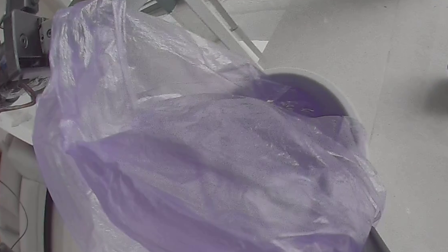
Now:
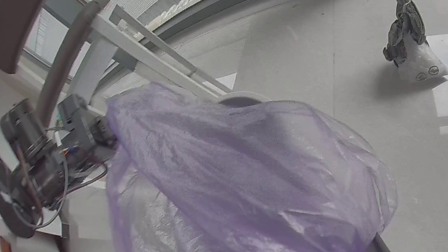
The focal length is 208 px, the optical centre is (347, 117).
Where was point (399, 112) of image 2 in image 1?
[444, 132]
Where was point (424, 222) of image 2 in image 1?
[440, 250]
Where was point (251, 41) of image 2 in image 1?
[302, 14]
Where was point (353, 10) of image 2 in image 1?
[417, 12]
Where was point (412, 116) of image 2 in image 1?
out of view
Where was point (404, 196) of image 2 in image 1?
[427, 218]
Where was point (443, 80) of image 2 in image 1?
out of view
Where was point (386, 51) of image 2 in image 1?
out of view
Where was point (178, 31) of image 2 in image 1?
out of view
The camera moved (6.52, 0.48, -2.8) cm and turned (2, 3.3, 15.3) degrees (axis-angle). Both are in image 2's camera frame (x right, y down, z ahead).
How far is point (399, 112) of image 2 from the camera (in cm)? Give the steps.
Same point in image 1: (444, 132)
Lens distortion: too large to triangulate
Estimated depth ≈ 43.8 cm
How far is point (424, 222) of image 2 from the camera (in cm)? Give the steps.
Same point in image 1: (440, 250)
Lens distortion: too large to triangulate
Estimated depth ≈ 35.4 cm
